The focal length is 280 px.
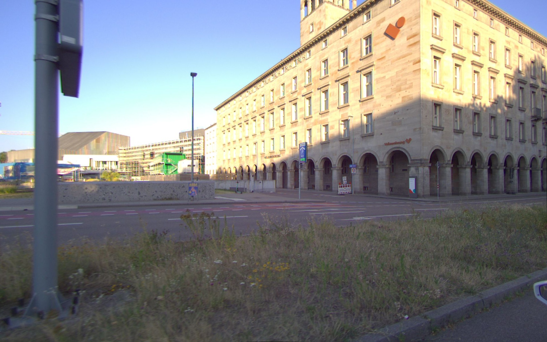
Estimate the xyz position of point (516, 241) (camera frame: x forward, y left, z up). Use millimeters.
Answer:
(5089, -4380, -1194)

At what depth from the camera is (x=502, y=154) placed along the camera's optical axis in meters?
33.4

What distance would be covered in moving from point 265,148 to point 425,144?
2955 centimetres

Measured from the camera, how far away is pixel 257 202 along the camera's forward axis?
18.3m

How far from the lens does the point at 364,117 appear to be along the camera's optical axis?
103 ft

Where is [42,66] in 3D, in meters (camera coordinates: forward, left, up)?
(2.81, 2.33, 1.02)

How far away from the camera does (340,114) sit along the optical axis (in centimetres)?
3405

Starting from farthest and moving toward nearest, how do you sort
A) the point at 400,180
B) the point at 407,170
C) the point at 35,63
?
the point at 400,180, the point at 407,170, the point at 35,63

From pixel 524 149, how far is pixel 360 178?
77.2ft

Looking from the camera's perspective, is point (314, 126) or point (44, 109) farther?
point (314, 126)

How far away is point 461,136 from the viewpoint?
2895cm

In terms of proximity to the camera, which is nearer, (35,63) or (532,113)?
(35,63)

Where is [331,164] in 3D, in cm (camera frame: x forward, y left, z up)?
(3544, -710, 104)

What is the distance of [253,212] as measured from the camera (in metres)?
12.6

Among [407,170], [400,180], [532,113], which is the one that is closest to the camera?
[407,170]

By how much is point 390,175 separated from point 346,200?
1413cm

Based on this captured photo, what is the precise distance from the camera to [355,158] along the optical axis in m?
31.8

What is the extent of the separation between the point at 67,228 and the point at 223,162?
62.7 metres

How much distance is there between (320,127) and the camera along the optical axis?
122ft

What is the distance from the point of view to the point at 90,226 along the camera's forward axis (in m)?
8.30

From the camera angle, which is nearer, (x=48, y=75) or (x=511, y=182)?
(x=48, y=75)

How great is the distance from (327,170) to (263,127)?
16.3 m

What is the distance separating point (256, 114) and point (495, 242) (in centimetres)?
5149
